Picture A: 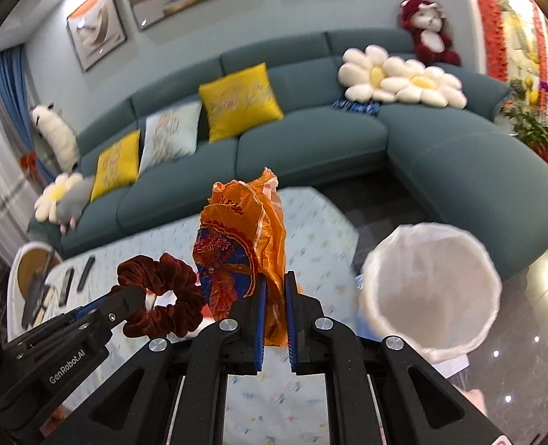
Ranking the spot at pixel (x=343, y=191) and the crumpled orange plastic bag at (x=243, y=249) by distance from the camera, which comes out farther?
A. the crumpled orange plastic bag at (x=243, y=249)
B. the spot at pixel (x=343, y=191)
B. the spot at pixel (x=343, y=191)
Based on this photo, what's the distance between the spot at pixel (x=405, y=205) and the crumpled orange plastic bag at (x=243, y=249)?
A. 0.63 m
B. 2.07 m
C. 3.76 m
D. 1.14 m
D. 1.14 m
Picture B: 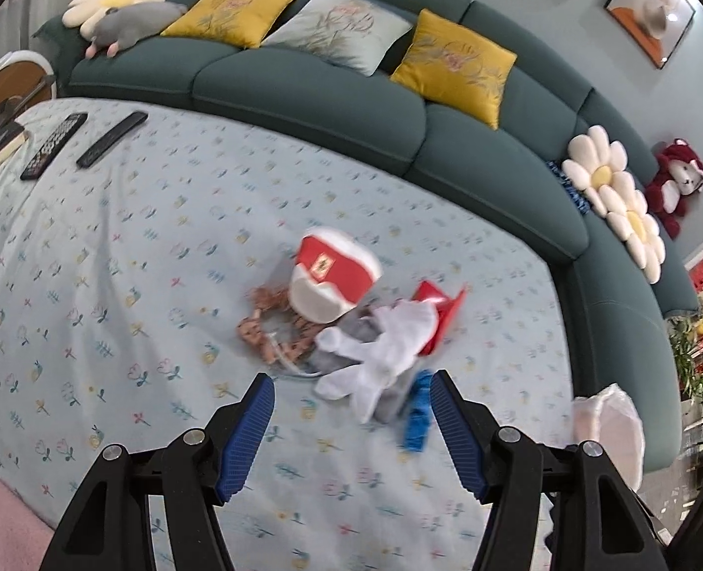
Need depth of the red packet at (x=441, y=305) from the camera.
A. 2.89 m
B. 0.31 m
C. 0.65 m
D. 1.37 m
B. 0.31 m
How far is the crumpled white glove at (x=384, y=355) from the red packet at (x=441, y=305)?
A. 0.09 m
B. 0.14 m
A. 0.09 m
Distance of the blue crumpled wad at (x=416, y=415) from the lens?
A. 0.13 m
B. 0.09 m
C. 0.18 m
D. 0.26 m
D. 0.26 m
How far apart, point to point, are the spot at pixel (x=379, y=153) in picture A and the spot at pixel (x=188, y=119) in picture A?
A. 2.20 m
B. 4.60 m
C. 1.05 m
C. 1.05 m
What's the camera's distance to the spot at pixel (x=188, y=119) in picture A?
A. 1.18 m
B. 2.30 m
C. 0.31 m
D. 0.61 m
A. 1.18 m
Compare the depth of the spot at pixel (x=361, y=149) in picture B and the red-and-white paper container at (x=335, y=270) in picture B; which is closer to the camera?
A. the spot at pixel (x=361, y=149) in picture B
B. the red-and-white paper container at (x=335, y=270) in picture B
B. the red-and-white paper container at (x=335, y=270) in picture B
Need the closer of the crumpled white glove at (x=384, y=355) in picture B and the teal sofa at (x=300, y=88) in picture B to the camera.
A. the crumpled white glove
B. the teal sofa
A. the crumpled white glove
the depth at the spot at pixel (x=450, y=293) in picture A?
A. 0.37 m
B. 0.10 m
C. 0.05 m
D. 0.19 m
A. 0.37 m
